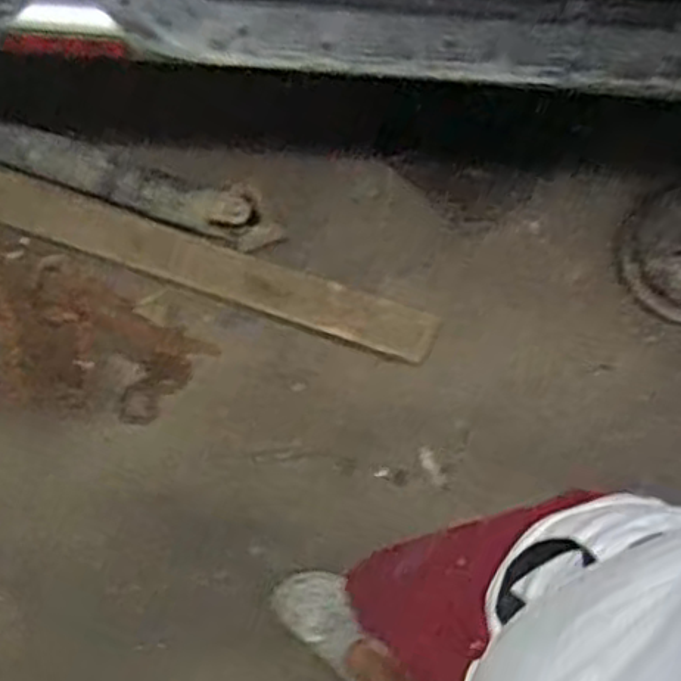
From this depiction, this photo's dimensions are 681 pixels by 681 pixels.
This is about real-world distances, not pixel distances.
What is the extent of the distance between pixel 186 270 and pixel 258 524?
0.46 metres

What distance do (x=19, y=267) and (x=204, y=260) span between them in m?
0.34

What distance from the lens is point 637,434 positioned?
1.57 meters

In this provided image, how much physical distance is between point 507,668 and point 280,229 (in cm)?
120.5

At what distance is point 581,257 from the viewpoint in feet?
5.35

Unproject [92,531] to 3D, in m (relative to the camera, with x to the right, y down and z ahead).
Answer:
(-0.428, 0.327, 1.474)

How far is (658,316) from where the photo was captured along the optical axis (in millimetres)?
1632

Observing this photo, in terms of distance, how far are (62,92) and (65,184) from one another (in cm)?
17.0

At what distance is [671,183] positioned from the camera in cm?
157.6

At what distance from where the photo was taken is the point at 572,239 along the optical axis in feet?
5.36

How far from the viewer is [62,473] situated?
1.49m

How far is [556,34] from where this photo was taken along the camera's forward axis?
1250mm

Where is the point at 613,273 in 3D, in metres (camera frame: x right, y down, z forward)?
(0.443, -0.097, 1.633)

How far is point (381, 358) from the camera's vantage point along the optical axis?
1.58m

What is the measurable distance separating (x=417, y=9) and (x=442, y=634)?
2.587 feet

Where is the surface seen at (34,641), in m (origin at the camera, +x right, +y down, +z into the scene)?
(-0.509, 0.500, 1.387)

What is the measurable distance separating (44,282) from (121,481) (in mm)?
392

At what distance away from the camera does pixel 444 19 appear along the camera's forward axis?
123.6 centimetres
